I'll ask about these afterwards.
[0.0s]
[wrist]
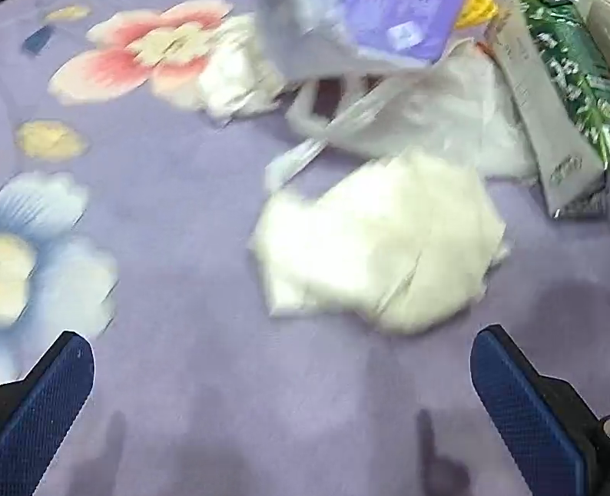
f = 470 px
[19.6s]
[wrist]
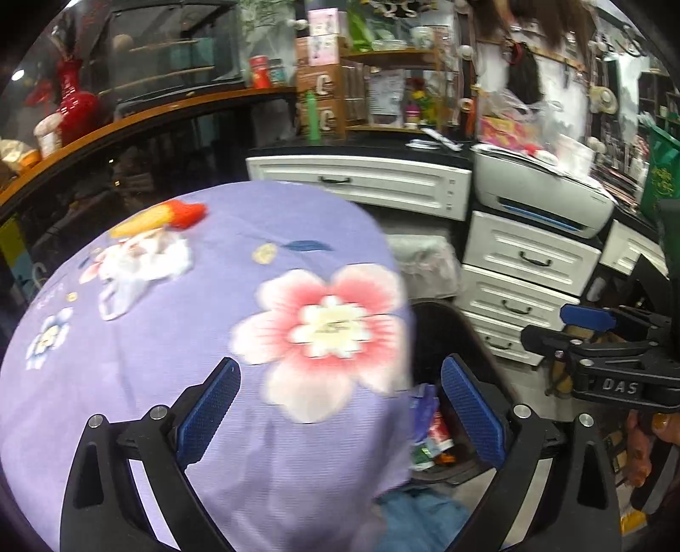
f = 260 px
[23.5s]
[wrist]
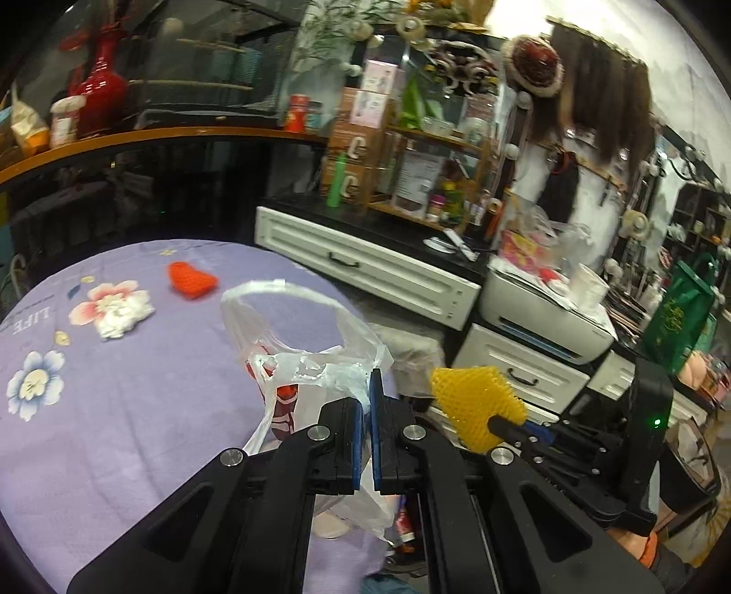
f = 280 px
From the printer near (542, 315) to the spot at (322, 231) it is 67 centimeters.
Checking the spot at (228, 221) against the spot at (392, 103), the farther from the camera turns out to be the spot at (228, 221).
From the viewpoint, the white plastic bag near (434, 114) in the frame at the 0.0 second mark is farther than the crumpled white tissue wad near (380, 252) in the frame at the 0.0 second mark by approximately 4 centimeters.
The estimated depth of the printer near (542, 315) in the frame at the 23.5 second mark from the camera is 61 centimeters.
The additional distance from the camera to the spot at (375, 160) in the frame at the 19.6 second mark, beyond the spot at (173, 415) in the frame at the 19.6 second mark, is 60 centimeters.
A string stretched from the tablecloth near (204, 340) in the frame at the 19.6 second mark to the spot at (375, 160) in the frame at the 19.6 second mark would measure 65 centimeters.
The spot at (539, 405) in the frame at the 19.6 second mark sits 71 centimeters from the camera.
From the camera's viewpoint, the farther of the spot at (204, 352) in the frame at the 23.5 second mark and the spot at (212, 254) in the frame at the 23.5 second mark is the spot at (212, 254) in the frame at the 23.5 second mark.
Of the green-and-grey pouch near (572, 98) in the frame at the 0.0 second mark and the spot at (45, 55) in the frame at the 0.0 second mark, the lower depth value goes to the green-and-grey pouch near (572, 98) in the frame at the 0.0 second mark.
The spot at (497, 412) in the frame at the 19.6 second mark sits 7 centimeters from the camera.
